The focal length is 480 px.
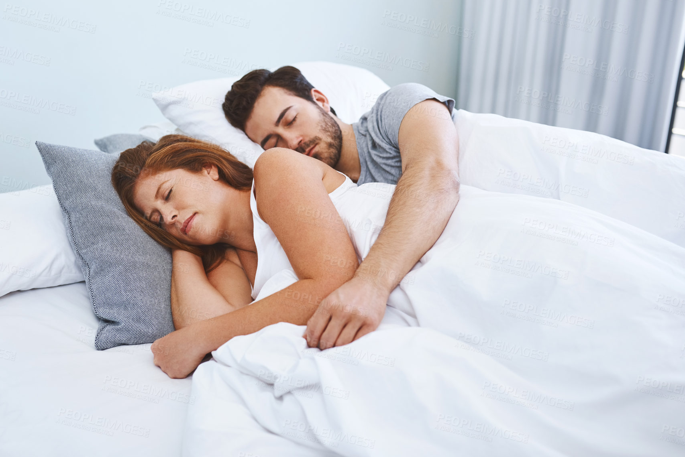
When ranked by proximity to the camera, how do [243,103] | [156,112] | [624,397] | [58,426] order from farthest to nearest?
[156,112], [243,103], [58,426], [624,397]

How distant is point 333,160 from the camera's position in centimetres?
155

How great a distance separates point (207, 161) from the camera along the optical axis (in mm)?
1263

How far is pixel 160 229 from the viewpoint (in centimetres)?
122

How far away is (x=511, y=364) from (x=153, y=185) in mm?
928

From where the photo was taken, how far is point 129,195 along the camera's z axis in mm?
1237

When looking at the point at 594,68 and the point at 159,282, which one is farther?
the point at 594,68

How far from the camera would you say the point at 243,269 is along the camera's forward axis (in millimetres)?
1343

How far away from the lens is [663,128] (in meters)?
2.13

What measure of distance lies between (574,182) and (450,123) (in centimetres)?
37

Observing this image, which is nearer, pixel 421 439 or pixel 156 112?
pixel 421 439

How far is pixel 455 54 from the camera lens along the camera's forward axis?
2.89 metres

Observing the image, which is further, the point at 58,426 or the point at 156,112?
the point at 156,112

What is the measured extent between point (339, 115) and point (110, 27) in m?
0.88

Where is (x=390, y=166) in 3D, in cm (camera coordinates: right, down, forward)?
(15, -19, 147)

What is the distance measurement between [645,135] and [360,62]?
4.67ft

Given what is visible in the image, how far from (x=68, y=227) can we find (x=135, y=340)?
333mm

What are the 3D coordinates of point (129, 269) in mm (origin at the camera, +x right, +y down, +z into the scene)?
(-497, 95, 1113)

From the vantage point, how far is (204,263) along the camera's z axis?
1.31 metres

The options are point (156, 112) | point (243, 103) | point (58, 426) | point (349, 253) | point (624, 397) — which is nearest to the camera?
point (624, 397)

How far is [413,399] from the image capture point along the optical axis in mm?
681

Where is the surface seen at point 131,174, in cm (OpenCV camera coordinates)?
(-54, -14, 122)

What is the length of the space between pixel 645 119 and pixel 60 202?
2.36 metres
